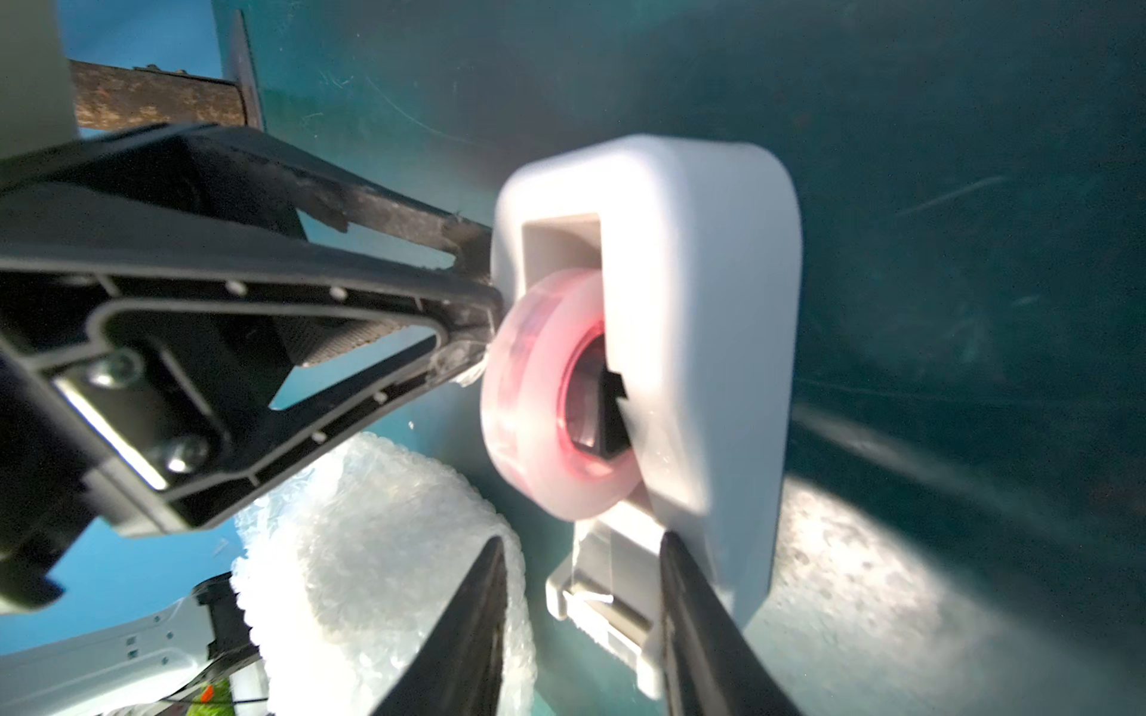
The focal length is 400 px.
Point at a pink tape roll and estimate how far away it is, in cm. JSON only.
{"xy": [555, 321], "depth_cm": 7.7}
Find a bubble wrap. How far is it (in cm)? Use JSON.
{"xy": [364, 540], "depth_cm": 17.7}
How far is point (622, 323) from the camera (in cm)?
7.4
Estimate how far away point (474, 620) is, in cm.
7.0
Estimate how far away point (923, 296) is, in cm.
8.1
